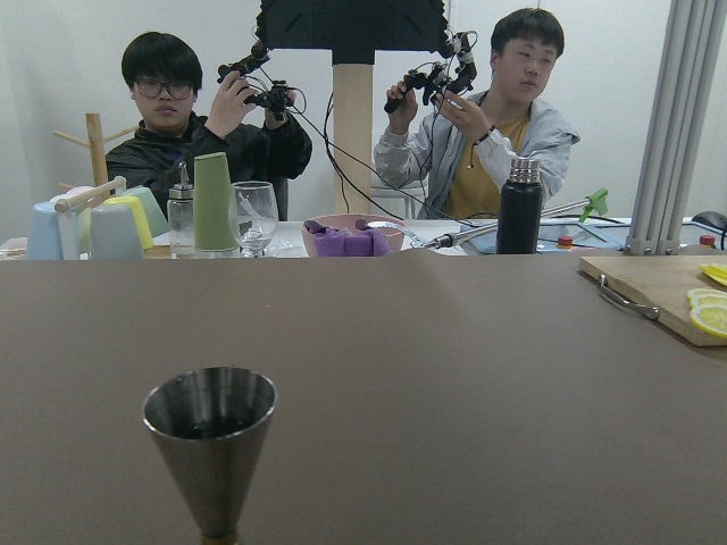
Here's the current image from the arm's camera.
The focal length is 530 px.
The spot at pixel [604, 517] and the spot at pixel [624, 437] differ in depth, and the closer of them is the spot at pixel [604, 517].
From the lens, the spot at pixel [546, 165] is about 148 cm away.
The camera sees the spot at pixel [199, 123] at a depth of 148 cm.
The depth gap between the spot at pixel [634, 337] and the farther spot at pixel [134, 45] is 84 cm.
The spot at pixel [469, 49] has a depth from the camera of 130 cm.
